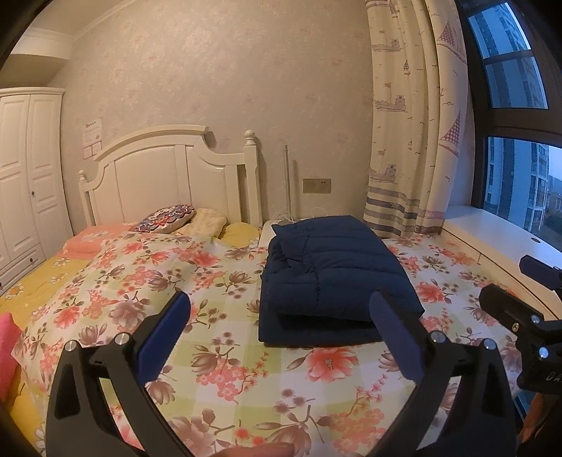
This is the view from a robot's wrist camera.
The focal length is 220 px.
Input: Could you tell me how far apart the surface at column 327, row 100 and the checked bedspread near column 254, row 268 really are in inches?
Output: No checked bedspread visible.
Input: Locate the curtain with one point.
Output: column 407, row 123
Input: is there a floral bedspread here
Return a boolean.
Output: True
Input: Checking: how far is the surface at column 378, row 284 from the surface at column 326, row 406 in inches?
Output: 7.4 inches.
Input: Identify the one closer to the camera: the surface at column 297, row 210 or the surface at column 356, row 351.
Output: The surface at column 356, row 351.
Input: Find a dark blue quilted jacket. Give the pixel, then the depth in inches.
Output: column 333, row 274, 11.9 inches
